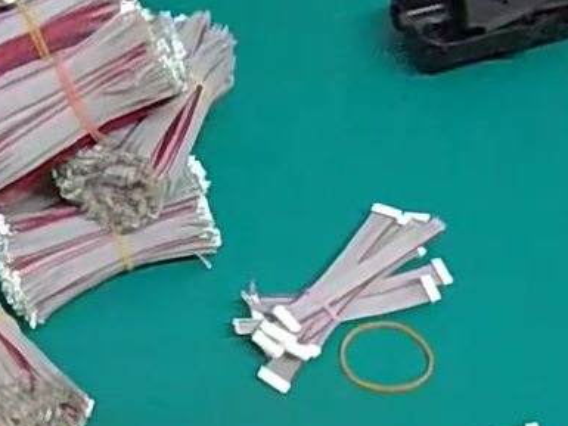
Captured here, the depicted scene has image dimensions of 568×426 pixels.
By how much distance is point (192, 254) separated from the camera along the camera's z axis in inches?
14.63

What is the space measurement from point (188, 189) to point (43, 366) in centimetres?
10.0

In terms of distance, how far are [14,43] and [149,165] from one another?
0.250 feet

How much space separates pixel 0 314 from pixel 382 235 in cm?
17.0

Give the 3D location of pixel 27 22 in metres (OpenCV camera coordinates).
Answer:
(-0.105, -0.078, 0.342)

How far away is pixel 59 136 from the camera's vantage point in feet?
1.039

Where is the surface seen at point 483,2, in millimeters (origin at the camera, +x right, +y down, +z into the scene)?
(104, -110, 465)

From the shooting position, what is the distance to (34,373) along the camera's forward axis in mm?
302

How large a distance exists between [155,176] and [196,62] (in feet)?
0.221

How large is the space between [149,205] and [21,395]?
0.299 feet

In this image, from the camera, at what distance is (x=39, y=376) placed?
0.992ft

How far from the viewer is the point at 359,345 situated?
356 mm

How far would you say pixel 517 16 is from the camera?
1.521 feet

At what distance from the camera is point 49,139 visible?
31.6 centimetres

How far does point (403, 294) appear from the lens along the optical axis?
1.204 feet

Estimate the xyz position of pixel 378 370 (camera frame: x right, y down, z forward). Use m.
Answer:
(0.039, 0.066, 0.353)

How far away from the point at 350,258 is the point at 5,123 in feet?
0.519

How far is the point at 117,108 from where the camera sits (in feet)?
1.047
